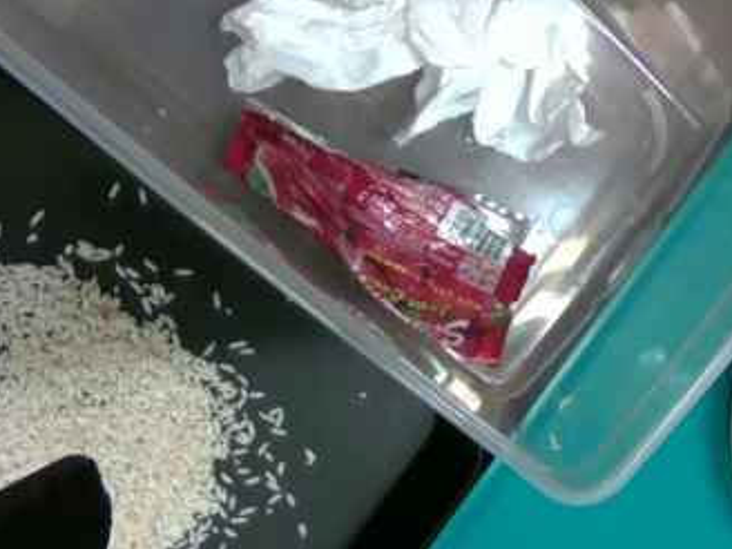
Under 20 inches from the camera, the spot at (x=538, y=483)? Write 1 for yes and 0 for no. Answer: 1
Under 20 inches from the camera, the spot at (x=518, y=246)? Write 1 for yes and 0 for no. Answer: 1
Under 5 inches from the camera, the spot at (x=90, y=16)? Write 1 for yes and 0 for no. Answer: 0
